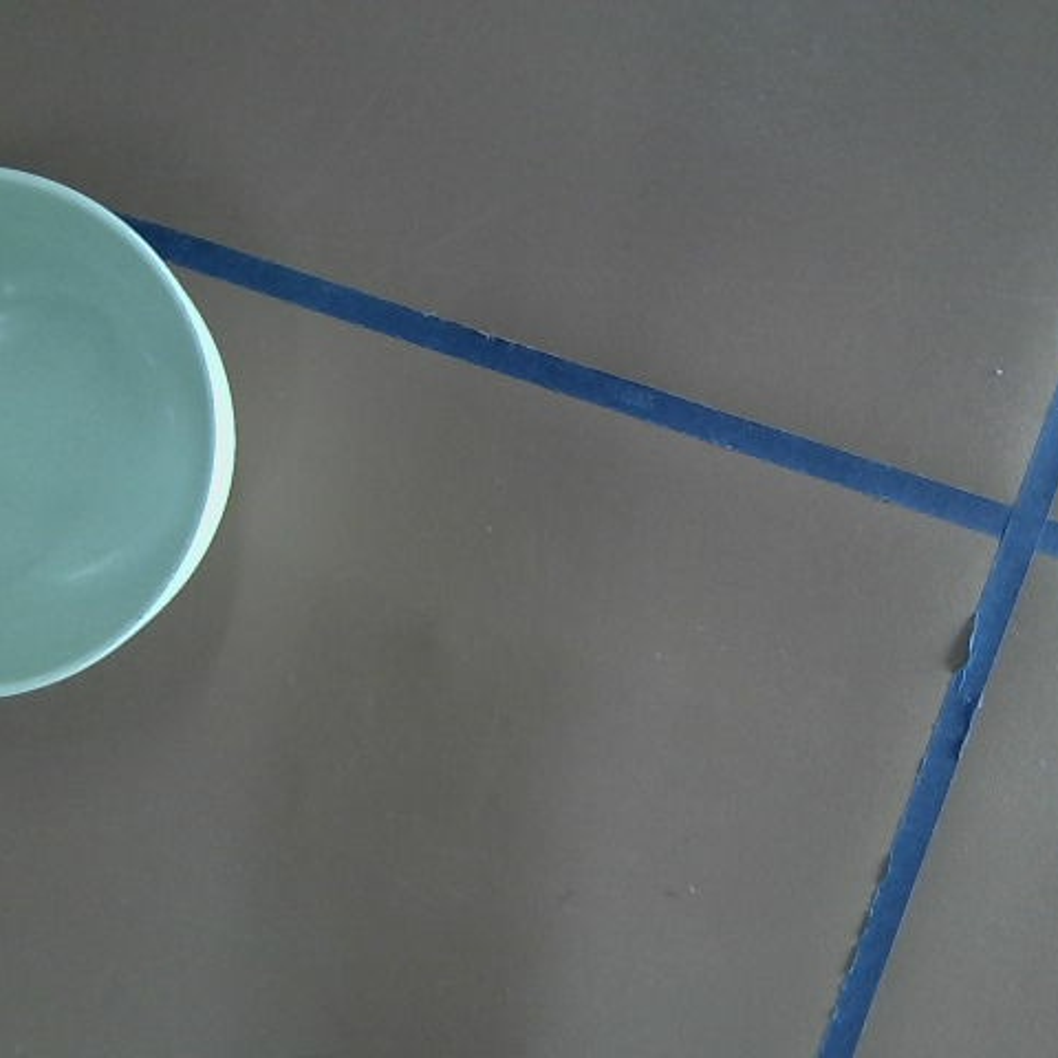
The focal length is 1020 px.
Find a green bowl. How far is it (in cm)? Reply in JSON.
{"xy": [45, 413], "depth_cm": 29.8}
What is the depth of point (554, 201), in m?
0.304
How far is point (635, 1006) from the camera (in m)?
0.308
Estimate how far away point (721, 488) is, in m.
0.303
